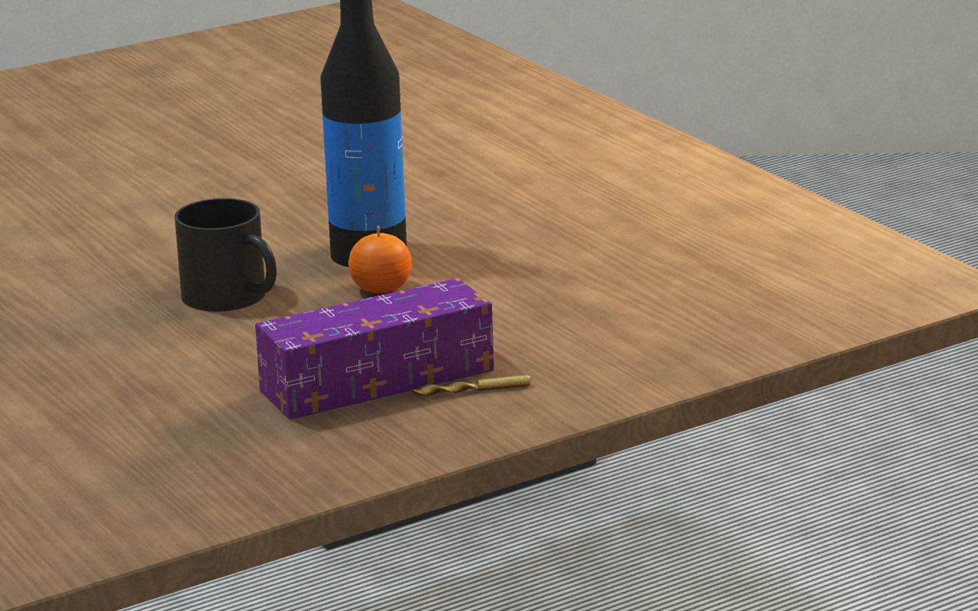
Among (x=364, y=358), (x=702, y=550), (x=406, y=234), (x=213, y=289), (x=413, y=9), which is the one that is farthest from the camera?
(x=702, y=550)

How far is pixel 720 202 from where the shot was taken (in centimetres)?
263.5

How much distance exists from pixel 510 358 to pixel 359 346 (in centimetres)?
16.3

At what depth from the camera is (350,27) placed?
242.4 centimetres

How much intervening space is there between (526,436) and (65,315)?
0.51m

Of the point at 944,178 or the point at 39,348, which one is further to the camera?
the point at 944,178

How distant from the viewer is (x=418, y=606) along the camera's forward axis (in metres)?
3.76

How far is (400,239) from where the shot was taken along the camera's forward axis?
250.7cm

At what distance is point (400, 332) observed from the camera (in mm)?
2216

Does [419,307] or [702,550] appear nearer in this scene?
[419,307]

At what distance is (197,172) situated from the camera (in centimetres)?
275.6

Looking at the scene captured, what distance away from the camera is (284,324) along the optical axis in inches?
87.34

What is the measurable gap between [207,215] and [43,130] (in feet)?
1.68

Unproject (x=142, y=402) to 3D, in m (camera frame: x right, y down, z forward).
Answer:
(-0.303, 0.085, 2.237)

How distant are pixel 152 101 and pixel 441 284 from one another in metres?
0.80

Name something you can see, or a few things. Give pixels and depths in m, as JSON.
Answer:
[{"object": "box", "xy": [374, 347], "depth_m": 2.210}, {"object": "mug", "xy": [222, 255], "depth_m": 2.391}]

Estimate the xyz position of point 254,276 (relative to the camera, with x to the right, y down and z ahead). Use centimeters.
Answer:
(-22.1, -2.8, 241.9)

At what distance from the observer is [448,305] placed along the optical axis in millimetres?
2248
